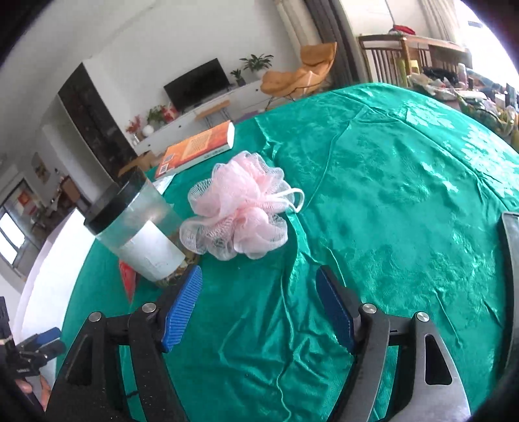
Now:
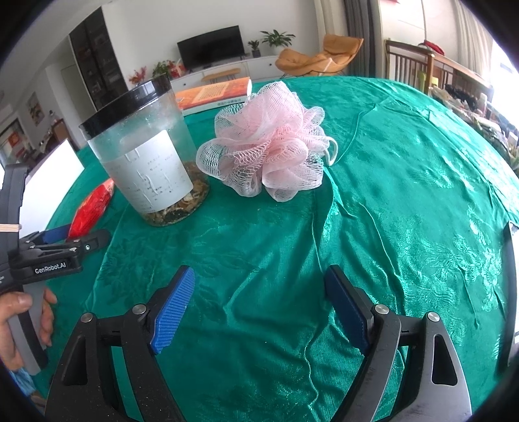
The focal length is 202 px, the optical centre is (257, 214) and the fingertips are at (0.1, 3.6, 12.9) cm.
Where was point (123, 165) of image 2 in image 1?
[127, 252]
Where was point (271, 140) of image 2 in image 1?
[235, 212]
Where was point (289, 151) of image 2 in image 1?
[252, 221]
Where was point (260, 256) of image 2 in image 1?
[243, 308]
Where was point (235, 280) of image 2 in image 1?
[224, 329]
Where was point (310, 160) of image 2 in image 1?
[275, 219]
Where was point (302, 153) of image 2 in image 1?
[263, 220]
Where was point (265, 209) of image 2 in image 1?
[244, 267]
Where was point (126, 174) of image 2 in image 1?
[130, 258]
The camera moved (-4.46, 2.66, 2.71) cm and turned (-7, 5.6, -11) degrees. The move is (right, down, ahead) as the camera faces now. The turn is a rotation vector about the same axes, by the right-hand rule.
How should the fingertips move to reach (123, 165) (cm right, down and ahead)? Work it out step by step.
In image 1: (127, 252)
Lens distortion: too large to triangulate
Depth by eye ≈ 12.1 cm
Right of the camera ≈ -9.8 cm
Down from the camera ≈ -3.6 cm
Offset = (right, down, depth) - fingertips = (-9.8, -3.6, 12.1) - (0.1, 3.6, 12.9) = (-9.9, -7.2, -0.8) cm
If I closed now, would that point be between the fingertips? no
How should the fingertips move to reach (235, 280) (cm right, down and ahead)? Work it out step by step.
In image 1: (224, 329)
Lens distortion: too large to triangulate
Depth by eye ≈ 12.9 cm
Right of the camera ≈ -1.5 cm
Down from the camera ≈ 4.4 cm
Offset = (right, down, depth) - fingertips = (-1.5, 4.4, 12.9) - (0.1, 3.6, 12.9) = (-1.6, 0.8, 0.0) cm
If I closed now, would that point be between the fingertips? yes
